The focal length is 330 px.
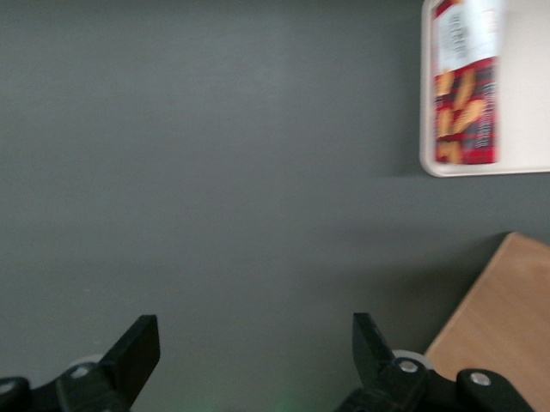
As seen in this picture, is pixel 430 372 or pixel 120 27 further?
pixel 120 27

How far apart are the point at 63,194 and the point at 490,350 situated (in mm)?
721

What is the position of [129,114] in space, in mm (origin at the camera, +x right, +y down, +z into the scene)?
(-248, -160, 554)

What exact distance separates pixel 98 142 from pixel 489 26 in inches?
23.11

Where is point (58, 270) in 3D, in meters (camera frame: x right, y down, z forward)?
(-0.425, 0.117, 0.640)

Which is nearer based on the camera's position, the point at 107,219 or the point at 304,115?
the point at 304,115

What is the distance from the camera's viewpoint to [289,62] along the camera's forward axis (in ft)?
1.649

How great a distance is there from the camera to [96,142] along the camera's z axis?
22.55 inches

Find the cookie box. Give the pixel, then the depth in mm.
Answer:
(465, 95), 402 mm

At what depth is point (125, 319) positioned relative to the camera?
0.643m

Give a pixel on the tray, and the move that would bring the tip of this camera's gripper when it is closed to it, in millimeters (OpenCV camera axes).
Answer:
(525, 86), offset (360, -227, 302)

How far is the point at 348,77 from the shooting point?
0.496 metres

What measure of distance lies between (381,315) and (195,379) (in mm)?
381

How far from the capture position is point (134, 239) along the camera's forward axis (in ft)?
1.977

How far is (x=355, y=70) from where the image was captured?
1.615ft

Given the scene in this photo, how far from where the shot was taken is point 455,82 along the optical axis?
0.424 metres

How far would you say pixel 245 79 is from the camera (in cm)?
51.6

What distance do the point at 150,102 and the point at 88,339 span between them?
0.485 m

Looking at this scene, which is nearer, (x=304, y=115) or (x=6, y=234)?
(x=304, y=115)
